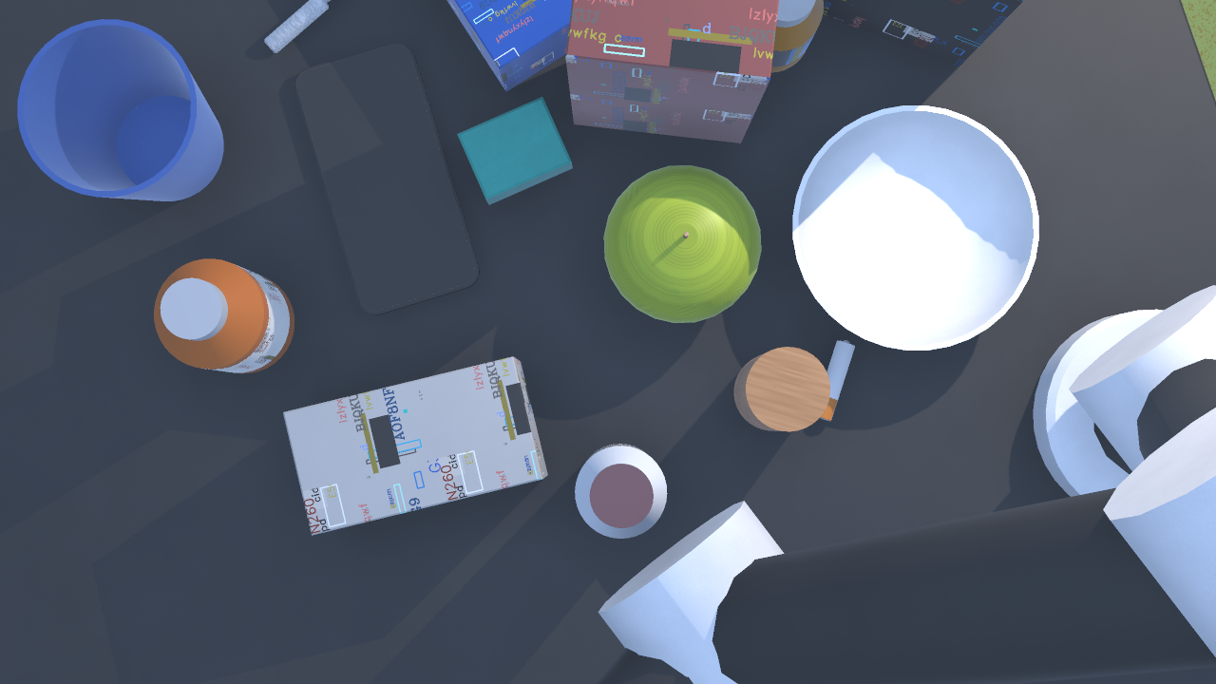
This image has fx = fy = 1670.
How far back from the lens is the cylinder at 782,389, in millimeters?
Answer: 846
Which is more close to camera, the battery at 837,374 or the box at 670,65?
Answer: box
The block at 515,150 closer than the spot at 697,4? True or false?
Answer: false
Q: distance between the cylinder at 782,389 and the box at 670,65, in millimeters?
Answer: 183
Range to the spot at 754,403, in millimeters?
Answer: 846
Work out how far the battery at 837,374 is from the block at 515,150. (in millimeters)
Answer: 215
